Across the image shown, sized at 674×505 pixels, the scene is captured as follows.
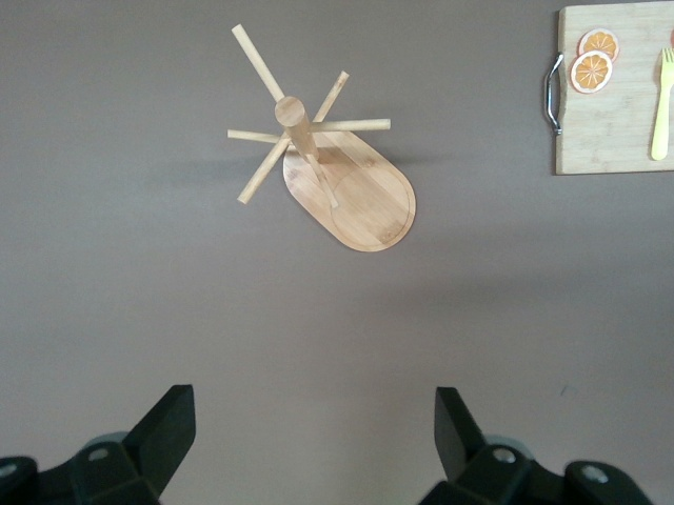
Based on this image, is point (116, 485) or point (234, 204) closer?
point (116, 485)

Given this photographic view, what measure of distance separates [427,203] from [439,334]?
209mm

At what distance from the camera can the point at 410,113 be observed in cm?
61.2

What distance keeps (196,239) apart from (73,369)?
0.971ft

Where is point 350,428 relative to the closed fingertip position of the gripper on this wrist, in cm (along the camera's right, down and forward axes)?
(2.7, 22.1, 50.7)

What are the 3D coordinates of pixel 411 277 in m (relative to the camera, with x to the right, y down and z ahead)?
(0.111, 0.032, 0.642)

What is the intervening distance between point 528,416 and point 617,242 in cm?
31.6

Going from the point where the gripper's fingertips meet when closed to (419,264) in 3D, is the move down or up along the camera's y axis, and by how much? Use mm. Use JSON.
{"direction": "up", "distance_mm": 50}

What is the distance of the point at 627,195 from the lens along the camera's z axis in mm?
632

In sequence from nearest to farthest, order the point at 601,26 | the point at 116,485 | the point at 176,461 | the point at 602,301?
the point at 116,485, the point at 176,461, the point at 601,26, the point at 602,301

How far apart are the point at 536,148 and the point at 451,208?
15.8cm

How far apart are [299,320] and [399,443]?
0.27 metres

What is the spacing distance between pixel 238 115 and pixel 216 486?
606 mm

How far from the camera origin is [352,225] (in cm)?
62.2

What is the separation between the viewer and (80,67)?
59.6 centimetres

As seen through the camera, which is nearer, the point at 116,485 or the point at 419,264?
the point at 116,485

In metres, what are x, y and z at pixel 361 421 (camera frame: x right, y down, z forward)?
(0.035, 0.271, 0.670)

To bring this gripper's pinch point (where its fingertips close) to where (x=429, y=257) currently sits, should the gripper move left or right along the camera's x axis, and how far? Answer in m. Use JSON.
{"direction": "right", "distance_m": 0.149}

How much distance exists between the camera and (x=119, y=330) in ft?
2.12

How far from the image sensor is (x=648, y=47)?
1.935ft

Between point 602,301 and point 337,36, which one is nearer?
point 337,36

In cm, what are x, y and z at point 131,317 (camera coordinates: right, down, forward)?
(-33.1, 9.5, 64.3)

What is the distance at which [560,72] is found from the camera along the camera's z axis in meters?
0.60

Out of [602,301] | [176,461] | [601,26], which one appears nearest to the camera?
[176,461]

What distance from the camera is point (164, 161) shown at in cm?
61.5

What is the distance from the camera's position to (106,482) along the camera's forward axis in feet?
0.32

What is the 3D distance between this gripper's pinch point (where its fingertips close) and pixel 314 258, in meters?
0.48
